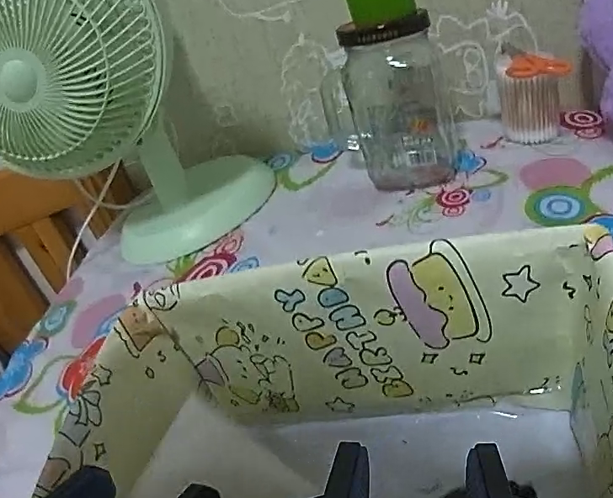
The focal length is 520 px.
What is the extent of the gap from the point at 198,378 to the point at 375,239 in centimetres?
18.6

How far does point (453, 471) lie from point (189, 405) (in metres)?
0.120

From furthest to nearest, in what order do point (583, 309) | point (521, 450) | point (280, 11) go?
point (280, 11), point (521, 450), point (583, 309)

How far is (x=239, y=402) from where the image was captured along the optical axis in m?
0.241

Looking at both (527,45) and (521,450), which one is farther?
(527,45)

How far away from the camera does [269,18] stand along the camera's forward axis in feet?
1.651

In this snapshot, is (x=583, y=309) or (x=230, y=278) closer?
(x=583, y=309)

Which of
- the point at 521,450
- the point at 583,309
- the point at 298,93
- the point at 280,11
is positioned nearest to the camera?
the point at 583,309

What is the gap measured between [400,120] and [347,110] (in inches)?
6.65

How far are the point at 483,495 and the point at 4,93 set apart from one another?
0.401 metres

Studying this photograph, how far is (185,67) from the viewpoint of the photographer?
0.553 m

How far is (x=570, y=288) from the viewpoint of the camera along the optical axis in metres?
0.165

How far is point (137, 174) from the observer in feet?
2.086

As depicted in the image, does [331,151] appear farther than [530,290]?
Yes

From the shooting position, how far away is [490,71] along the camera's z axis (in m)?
0.478

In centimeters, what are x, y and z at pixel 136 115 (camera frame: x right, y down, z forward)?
(-13.4, -10.5, 38.1)

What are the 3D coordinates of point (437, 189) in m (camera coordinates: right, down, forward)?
(0.104, -0.049, 0.408)

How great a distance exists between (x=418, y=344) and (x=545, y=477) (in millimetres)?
77

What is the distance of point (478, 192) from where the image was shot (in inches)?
15.14

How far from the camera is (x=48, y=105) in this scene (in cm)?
34.6

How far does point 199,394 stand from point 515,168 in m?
0.304

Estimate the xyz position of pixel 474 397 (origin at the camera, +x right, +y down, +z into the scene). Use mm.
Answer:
(70, 62, 204)

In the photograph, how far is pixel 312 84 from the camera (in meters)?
0.536
